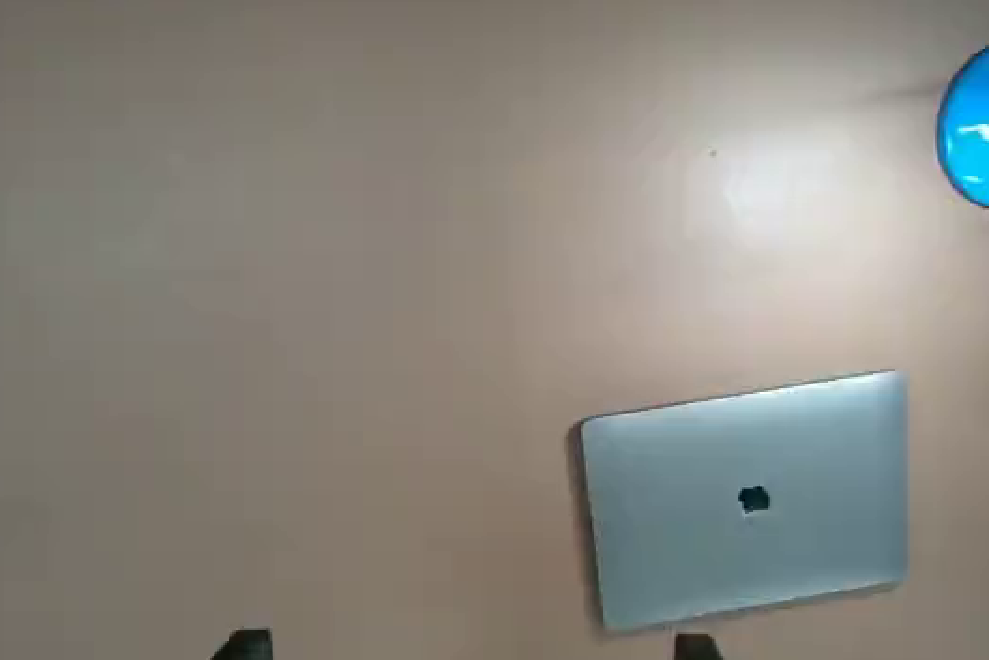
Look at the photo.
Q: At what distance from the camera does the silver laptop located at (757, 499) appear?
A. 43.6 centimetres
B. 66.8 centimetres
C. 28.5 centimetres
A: B
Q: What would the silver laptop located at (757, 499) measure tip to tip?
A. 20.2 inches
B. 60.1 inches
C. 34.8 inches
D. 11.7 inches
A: D
